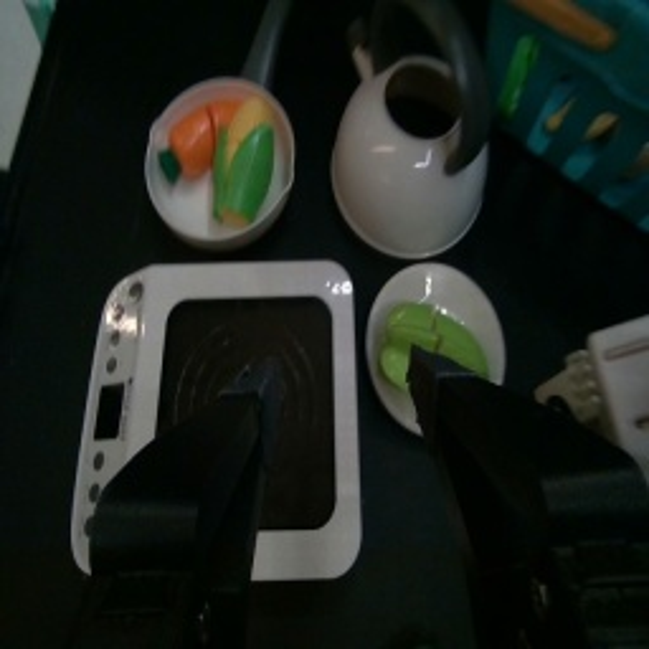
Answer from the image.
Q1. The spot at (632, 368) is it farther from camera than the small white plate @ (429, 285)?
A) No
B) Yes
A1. A)

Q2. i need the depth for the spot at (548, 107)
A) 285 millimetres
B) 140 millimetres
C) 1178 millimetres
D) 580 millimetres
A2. A)

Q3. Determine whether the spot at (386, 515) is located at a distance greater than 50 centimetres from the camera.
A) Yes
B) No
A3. B)

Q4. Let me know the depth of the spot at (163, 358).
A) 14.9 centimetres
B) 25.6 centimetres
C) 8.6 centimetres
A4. B)

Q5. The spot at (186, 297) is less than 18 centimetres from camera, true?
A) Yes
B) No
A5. B)

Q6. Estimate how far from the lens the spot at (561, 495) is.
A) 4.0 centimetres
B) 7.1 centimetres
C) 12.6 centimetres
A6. B)

